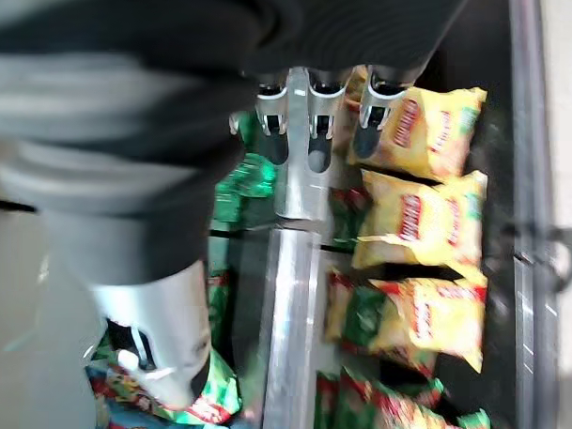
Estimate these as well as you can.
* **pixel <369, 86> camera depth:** 13.5 cm
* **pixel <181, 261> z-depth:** 6.5 cm
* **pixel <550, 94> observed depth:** 52.9 cm
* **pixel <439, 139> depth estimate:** 55.7 cm
